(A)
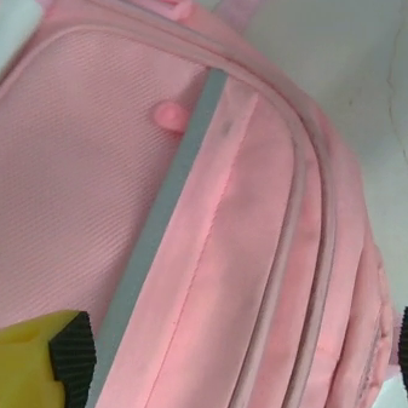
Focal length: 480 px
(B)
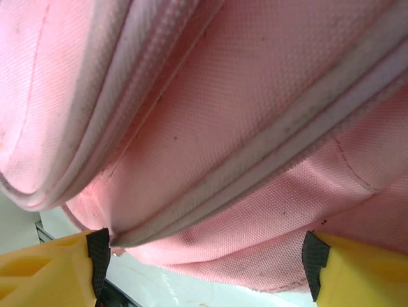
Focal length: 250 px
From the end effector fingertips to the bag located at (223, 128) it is 46 mm.
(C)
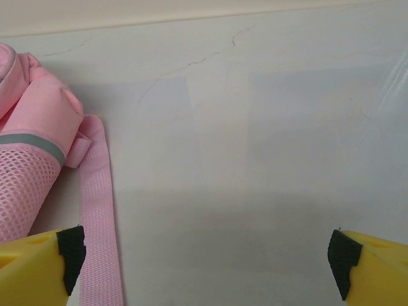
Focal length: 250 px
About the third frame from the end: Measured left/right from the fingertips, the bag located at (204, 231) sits 18 mm to the left.
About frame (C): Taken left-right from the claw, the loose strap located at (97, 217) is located 78 mm to the left.
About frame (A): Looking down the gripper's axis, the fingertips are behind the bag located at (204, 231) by 109 mm.
